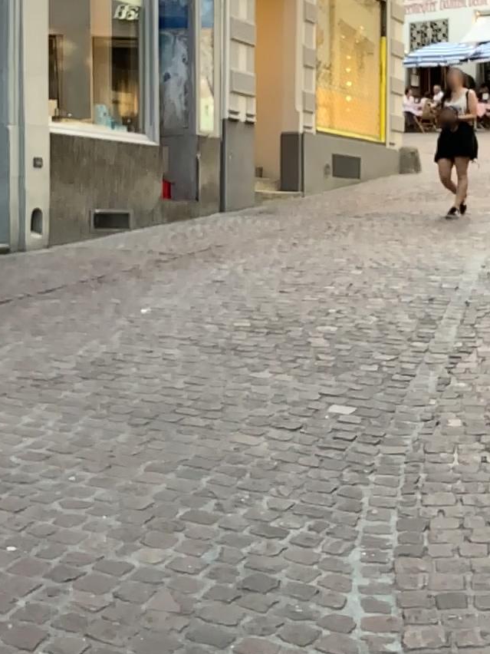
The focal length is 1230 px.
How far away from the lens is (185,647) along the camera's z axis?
2795 millimetres

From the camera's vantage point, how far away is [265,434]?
4.44 metres

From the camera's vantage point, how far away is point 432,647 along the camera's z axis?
9.24ft

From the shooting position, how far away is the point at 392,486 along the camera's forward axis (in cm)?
391

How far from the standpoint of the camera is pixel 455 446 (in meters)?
4.31

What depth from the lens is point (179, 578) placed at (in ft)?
10.4
